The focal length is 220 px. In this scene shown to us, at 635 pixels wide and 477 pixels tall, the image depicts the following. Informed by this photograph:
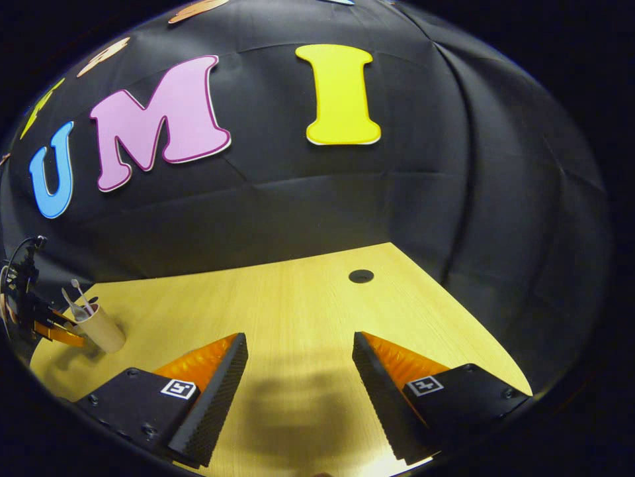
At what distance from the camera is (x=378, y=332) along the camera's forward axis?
27.3 cm

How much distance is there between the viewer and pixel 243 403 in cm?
16.8

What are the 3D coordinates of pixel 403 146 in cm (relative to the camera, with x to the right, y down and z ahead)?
(19.9, -23.3, 41.4)

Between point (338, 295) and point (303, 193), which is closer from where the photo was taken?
point (338, 295)

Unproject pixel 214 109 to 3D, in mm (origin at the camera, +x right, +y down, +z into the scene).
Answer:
(-190, -293, 311)

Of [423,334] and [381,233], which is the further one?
[381,233]

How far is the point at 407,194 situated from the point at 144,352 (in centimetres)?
66.2

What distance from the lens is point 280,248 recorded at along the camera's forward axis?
497 mm

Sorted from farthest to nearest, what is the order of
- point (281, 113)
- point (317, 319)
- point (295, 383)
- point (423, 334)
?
1. point (281, 113)
2. point (317, 319)
3. point (423, 334)
4. point (295, 383)

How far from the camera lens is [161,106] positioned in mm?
267

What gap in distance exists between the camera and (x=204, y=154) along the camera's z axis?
35.1 centimetres

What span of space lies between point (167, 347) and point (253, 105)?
0.529 metres

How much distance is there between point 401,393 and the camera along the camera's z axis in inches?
2.60

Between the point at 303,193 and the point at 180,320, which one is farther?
the point at 303,193

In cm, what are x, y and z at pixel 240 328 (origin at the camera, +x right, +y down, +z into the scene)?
(-12.3, 16.7, 30.4)

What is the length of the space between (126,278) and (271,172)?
0.587m

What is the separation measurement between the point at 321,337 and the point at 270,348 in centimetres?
7.5

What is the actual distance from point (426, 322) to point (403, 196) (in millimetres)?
328

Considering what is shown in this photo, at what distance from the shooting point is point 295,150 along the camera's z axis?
388 millimetres

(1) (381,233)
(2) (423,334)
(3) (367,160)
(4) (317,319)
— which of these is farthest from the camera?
(1) (381,233)

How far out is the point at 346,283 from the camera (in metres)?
0.403

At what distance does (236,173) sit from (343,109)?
0.267 metres

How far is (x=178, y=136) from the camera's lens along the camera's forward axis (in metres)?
0.315
